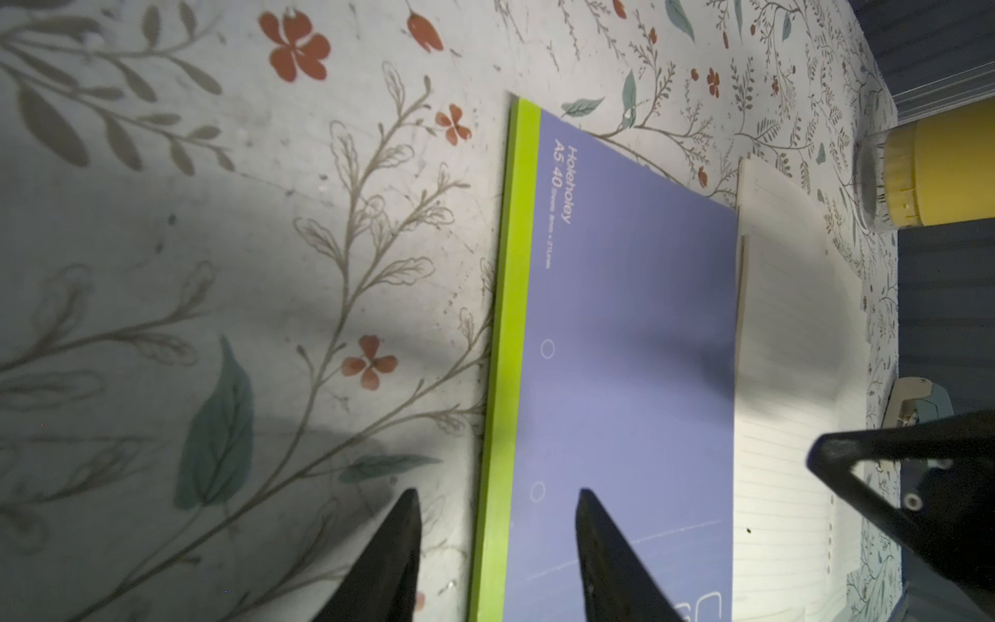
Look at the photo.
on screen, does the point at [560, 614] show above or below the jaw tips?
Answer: below
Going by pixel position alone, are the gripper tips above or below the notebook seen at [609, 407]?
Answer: below
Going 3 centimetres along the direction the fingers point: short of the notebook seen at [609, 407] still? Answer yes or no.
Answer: yes
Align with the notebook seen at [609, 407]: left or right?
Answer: right
